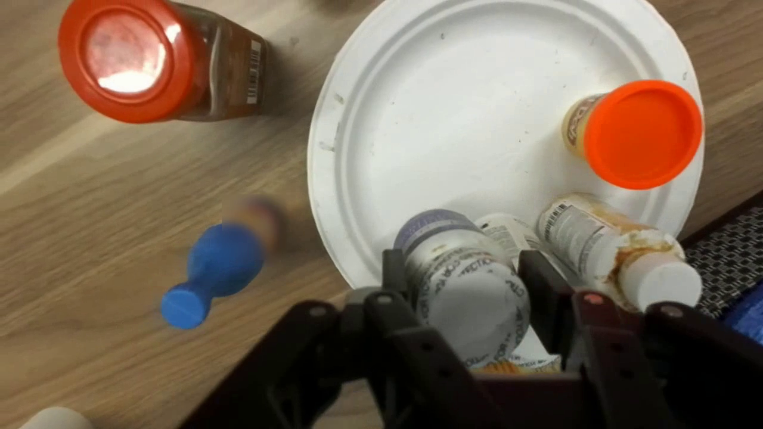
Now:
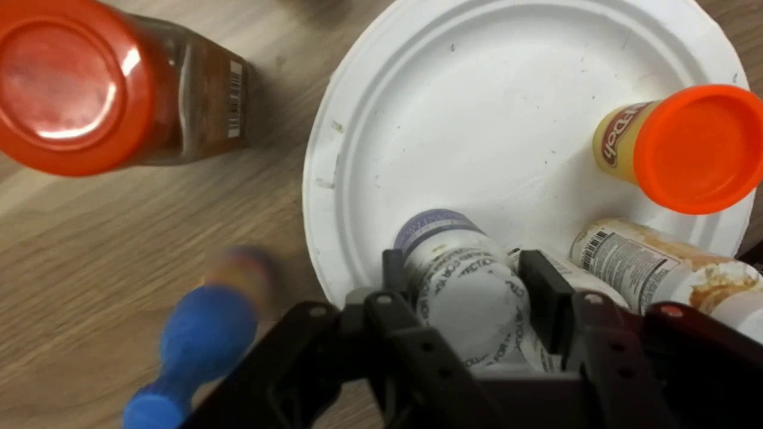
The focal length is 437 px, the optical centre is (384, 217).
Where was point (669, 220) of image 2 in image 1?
[624, 196]
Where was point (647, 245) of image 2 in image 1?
[593, 215]
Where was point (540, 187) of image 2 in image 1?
[514, 163]
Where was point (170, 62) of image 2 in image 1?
[204, 40]
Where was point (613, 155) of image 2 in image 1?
[574, 137]
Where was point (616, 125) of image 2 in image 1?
[579, 111]
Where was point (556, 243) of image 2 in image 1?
[526, 213]
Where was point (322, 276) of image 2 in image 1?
[320, 226]
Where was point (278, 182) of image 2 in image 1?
[287, 146]
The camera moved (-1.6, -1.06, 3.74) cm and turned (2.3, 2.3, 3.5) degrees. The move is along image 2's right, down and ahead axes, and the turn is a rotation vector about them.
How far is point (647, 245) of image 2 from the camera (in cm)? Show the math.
In image 1: (593, 215)
Lens distortion: small
With the camera's turn undone = (593, 215) rotated by (-2.3, -2.3, -3.5) degrees = (572, 220)
Disparity in x = 572 - 647 = -75 px
Pixels from centre = 572 - 384 = 188 px
Depth = (focal length × move right - pixels from centre × move ahead) / disparity = (437 × (-1.6) - 188 × 3.74) / (-75) = (-699.2 - 703.12) / (-75) = -1402.32 / (-75) = 18.7 cm
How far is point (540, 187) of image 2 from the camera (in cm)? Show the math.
In image 1: (514, 163)
Lens distortion: small
With the camera's turn undone = (514, 163) rotated by (-2.3, -2.3, -3.5) degrees = (492, 174)
Disparity in x = 492 - 540 = -48 px
Pixels from centre = 492 - 384 = 108 px
Depth = (focal length × move right - pixels from centre × move ahead) / disparity = (437 × (-1.6) - 108 × 3.74) / (-48) = (-699.2 - 403.92) / (-48) = -1103.12 / (-48) = 23.0 cm
